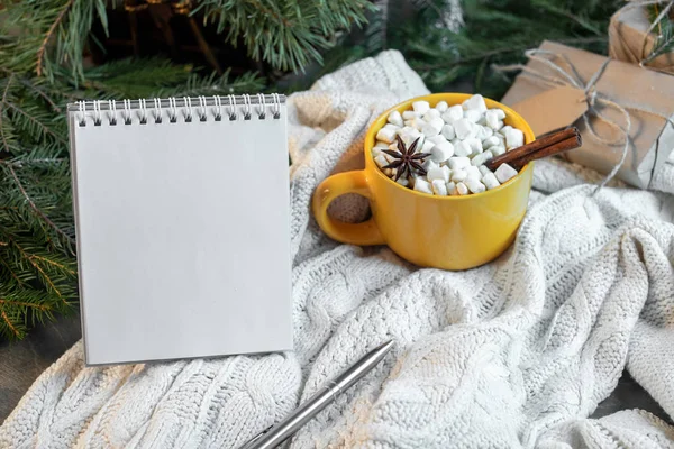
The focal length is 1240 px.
To grasp the cinnamon stick, what opening width is needed in centimeters? Just the number.
=> 1.2
Give your best guess for how wide the spiral notebook is. I need it in centimeters. Just the number.
=> 13.3
Does the yellow ceramic cup measure less than 21 centimeters from side to side? (Y/N)
=> Y.
